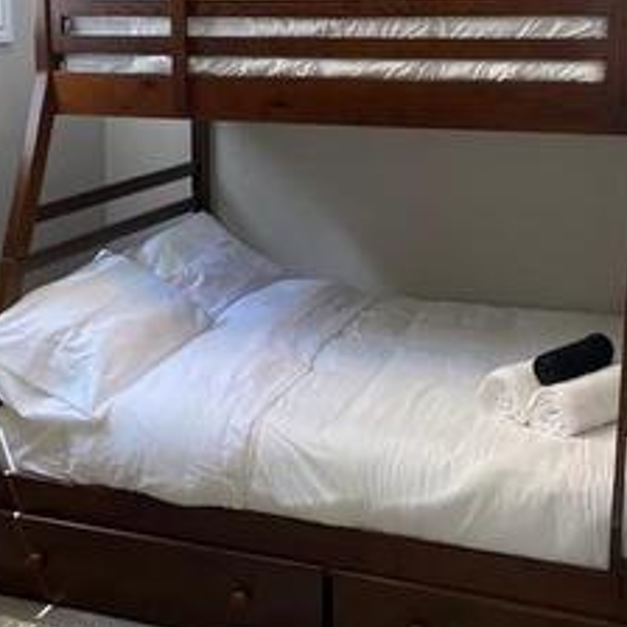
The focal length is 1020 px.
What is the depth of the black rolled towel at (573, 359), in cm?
249.8
